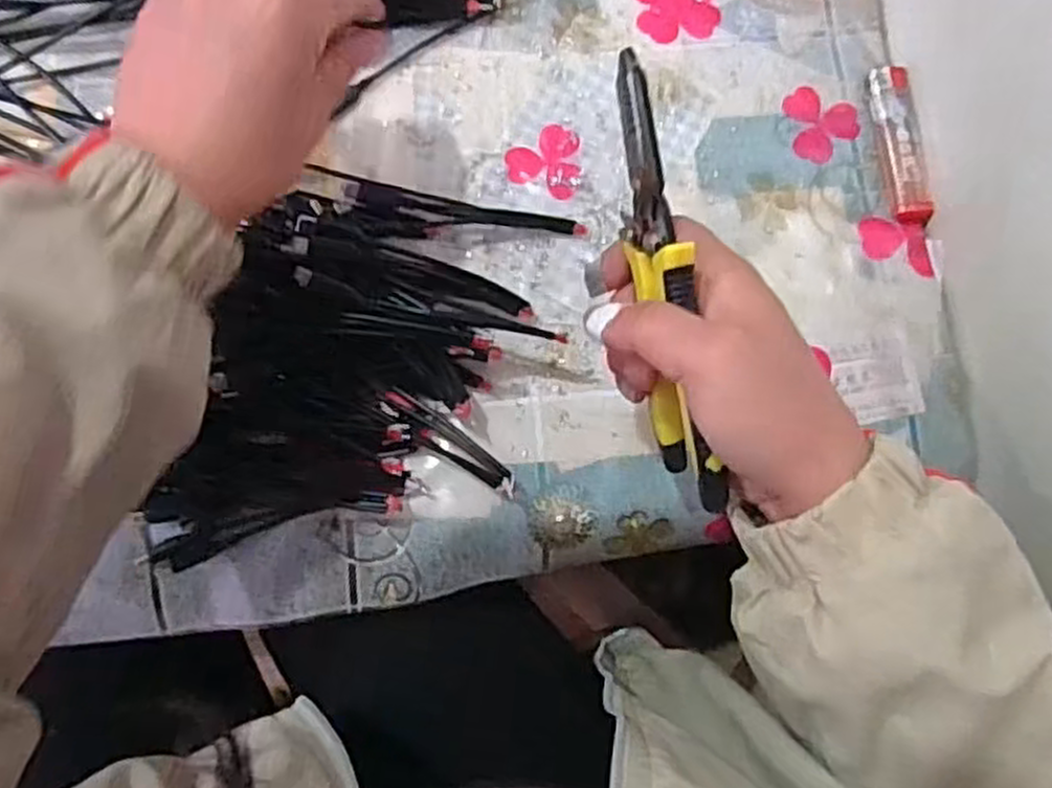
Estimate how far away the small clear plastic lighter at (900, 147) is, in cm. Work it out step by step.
Endpoints: (883, 65), (919, 227)
Actual size ≈ 8.9 cm
Size in the image = √((919 − 883)² + (227 − 65)²) = 166 px
Focal length ≈ 840 px
Depth = focal length × actual size / size in the image = 840 × 8.9 / 166 = 45.0 cm
